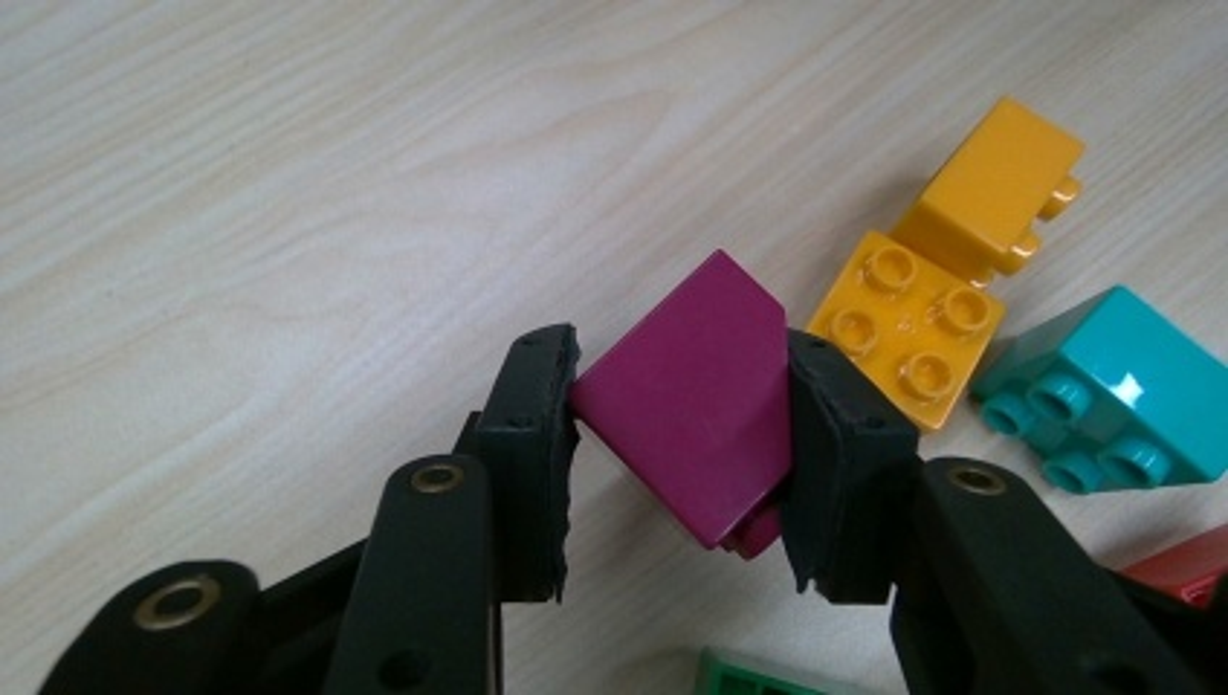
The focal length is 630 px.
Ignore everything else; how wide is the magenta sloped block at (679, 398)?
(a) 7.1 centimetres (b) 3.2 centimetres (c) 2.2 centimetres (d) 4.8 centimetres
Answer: b
